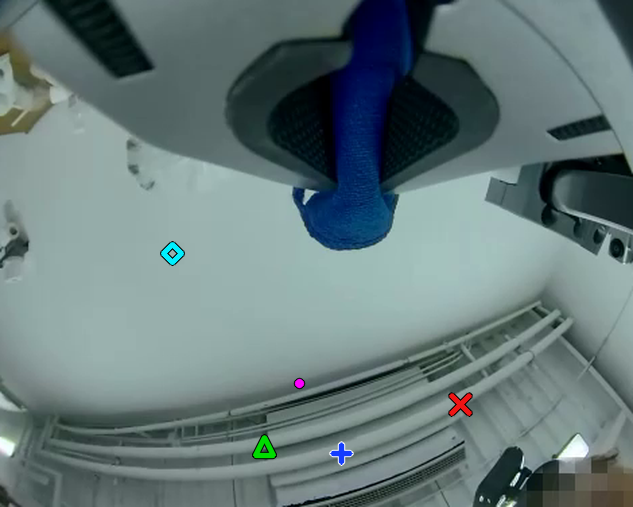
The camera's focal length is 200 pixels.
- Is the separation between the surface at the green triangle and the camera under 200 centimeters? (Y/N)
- Y
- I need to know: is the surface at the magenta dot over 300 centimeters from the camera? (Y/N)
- N
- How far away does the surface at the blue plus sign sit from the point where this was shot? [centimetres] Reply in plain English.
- Close to 81.4 centimeters.
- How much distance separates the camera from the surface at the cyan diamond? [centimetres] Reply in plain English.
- About 73.9 centimeters from the camera.
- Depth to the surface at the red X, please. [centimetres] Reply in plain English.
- It's about 88.0 centimeters away.
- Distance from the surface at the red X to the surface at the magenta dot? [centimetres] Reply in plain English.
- My estimate is 114.1 centimeters.
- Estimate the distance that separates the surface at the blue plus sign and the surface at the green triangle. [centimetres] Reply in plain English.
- Around 48.1 centimeters.
